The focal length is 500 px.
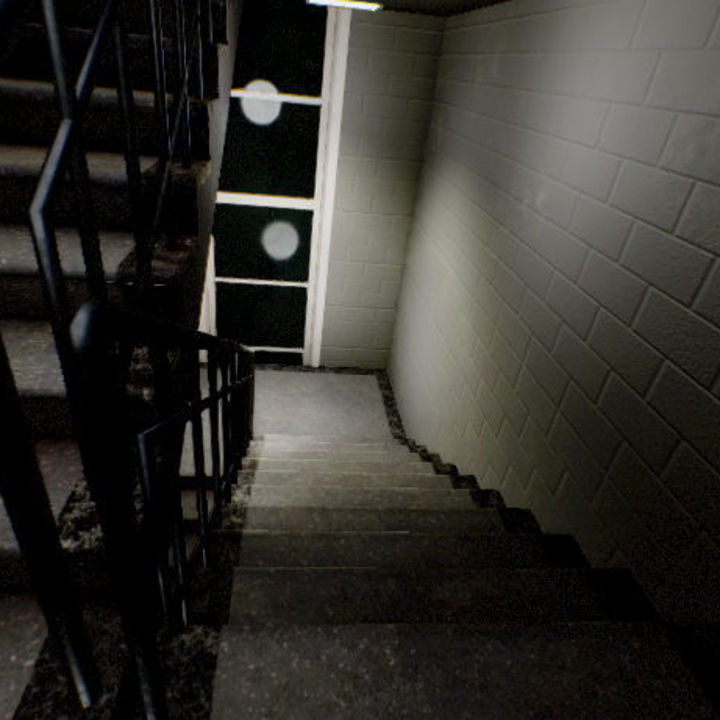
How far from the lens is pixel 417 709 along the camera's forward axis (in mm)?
1103

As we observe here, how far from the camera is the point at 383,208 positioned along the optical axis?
4.91 meters

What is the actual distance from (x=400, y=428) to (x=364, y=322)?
4.24ft

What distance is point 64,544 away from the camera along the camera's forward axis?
946 mm

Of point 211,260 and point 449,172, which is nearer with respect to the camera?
point 449,172

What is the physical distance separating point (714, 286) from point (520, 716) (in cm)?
126

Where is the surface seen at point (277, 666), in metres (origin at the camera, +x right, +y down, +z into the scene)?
(-0.20, 0.72, 1.14)

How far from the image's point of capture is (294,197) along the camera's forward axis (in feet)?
16.2

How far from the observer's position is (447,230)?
389cm

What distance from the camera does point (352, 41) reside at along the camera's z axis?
419 cm

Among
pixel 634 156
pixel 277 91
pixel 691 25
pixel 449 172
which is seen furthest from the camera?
pixel 277 91

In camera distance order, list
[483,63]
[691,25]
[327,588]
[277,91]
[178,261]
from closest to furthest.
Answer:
1. [178,261]
2. [327,588]
3. [691,25]
4. [483,63]
5. [277,91]

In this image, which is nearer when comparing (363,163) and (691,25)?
(691,25)

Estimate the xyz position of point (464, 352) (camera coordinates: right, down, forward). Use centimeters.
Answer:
(69, -5, 340)

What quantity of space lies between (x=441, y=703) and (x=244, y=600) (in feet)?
2.06

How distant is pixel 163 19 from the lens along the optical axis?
202 centimetres

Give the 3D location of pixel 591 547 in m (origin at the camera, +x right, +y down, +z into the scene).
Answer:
(0.89, 0.73, 1.97)

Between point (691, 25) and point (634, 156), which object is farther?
point (634, 156)

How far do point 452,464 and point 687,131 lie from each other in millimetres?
2344

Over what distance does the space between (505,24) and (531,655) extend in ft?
10.7

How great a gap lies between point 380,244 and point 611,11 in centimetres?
314

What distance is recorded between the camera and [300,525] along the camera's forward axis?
2.16 metres

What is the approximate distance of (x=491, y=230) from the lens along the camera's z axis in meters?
3.08
